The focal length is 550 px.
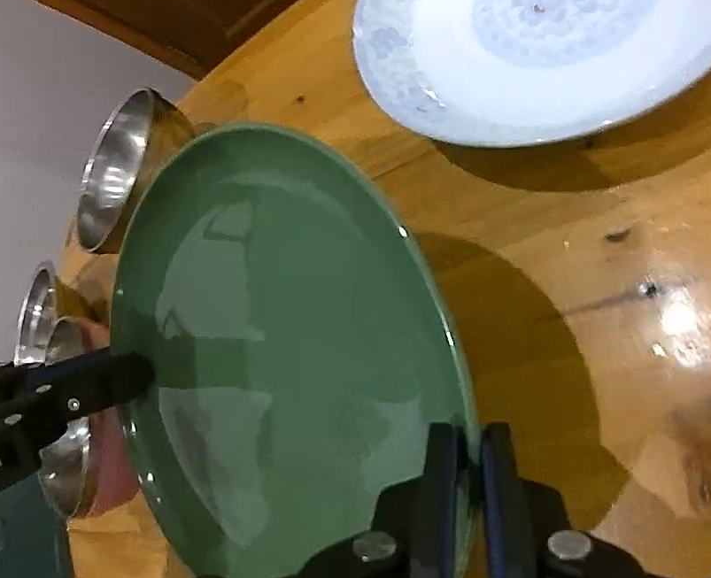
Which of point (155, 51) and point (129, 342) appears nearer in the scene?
point (129, 342)

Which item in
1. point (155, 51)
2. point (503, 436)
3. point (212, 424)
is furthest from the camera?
point (155, 51)

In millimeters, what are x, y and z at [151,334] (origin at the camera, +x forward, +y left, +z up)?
(224, 89, -19)

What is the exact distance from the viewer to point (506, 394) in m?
0.176

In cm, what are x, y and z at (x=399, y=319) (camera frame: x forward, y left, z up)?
(14.1, -1.2, -0.8)

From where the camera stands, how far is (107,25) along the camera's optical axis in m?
1.260

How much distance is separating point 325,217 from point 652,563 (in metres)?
0.144

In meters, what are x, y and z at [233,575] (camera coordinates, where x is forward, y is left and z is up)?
(0.194, 0.054, -0.114)

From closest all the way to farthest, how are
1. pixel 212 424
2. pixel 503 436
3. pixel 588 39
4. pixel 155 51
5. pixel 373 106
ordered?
pixel 503 436 → pixel 588 39 → pixel 212 424 → pixel 373 106 → pixel 155 51

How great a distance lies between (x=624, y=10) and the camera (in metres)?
0.165

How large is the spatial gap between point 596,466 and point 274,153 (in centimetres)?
13.9

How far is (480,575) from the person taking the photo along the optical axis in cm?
16.9

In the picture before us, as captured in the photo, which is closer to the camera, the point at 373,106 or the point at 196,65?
the point at 373,106

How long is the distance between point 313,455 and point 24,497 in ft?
2.317

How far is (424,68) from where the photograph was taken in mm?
213

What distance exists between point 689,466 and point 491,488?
8.2 centimetres

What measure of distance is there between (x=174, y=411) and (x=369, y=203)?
0.459 ft

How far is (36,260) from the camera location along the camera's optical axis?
102.4cm

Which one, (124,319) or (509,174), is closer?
(509,174)

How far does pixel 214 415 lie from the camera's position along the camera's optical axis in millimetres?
204

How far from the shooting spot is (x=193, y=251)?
201 mm

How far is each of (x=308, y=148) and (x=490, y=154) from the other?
0.284ft

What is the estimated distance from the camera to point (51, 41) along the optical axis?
1.141 meters
